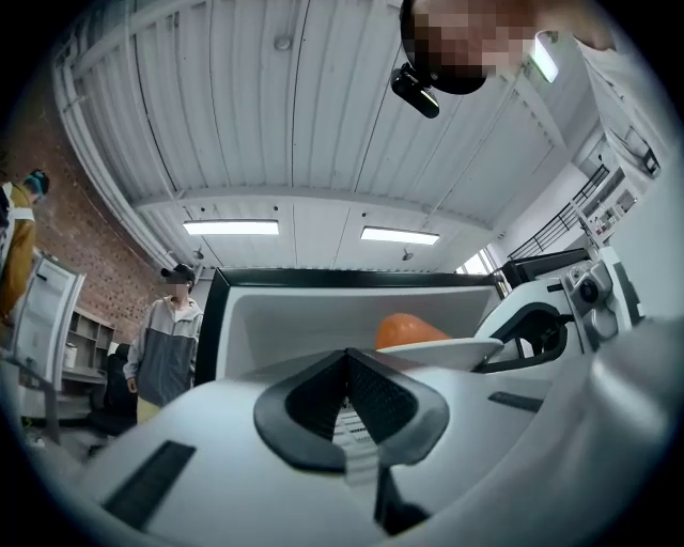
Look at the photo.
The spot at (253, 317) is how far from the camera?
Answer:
0.5 feet
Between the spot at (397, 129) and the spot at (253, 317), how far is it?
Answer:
6.0 feet
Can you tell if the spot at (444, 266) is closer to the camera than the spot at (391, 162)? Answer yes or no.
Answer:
no
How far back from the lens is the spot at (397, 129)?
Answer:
3.9 feet
